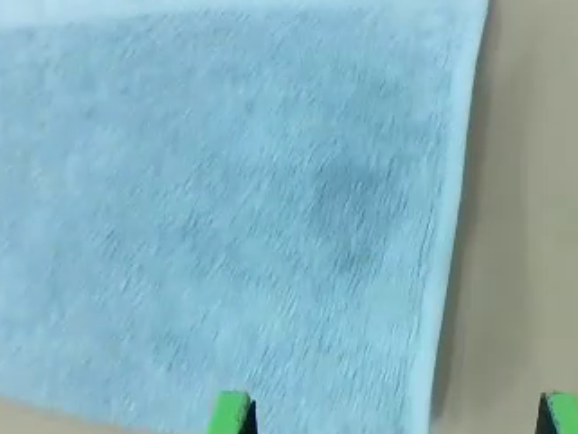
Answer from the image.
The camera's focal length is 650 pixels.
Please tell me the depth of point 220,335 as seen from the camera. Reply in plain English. Roughly 234 mm.
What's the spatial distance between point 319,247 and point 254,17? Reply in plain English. They're about 80 mm apart.
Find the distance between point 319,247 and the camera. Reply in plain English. 217 mm.
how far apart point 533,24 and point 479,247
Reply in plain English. Roughly 72 mm in a straight line.
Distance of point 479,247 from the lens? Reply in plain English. I'd estimate 200 mm.
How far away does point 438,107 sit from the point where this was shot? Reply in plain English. Roughly 193 mm.
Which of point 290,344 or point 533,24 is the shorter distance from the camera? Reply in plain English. Point 533,24, by the look of it.
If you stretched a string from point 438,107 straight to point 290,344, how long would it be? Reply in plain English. Best guess: 96 mm.
